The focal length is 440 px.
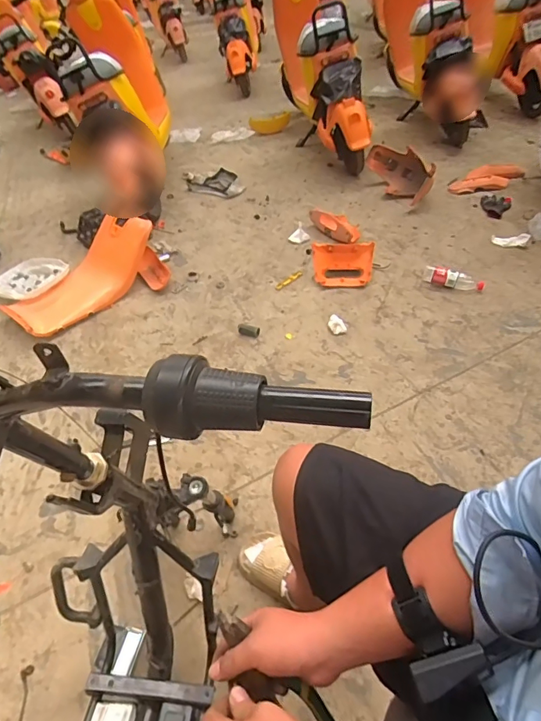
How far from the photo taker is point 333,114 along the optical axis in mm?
2275

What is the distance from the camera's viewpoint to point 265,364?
58.77 inches

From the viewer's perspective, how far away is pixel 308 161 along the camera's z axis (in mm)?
2655

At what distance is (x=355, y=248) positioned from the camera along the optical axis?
5.670 ft

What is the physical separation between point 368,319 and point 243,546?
91.2cm

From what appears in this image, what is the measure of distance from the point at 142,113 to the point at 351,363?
1.742 m

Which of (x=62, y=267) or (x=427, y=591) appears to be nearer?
(x=427, y=591)

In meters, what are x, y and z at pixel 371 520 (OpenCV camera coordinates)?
(0.117, 0.185, 0.515)

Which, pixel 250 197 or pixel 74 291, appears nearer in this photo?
pixel 74 291

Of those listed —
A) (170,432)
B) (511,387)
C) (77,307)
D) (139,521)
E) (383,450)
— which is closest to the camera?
(170,432)

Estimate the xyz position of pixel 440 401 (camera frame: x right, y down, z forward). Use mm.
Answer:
(509, 121, 1312)

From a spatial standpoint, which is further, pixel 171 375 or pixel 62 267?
pixel 62 267

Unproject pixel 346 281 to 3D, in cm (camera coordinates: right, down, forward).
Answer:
(30.2, -31.6, 175.2)

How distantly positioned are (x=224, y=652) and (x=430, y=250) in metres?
1.750

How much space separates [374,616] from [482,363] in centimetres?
114.9

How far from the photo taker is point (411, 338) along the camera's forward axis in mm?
1513

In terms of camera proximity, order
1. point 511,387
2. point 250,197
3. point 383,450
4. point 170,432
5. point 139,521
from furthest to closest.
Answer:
point 250,197 → point 511,387 → point 383,450 → point 139,521 → point 170,432

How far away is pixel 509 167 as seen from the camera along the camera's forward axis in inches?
92.20

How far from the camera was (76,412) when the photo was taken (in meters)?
1.383

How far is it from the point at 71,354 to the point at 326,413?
5.000 feet

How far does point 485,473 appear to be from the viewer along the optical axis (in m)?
1.118

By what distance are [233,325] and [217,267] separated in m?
0.392

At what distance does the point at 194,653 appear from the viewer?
2.989 ft
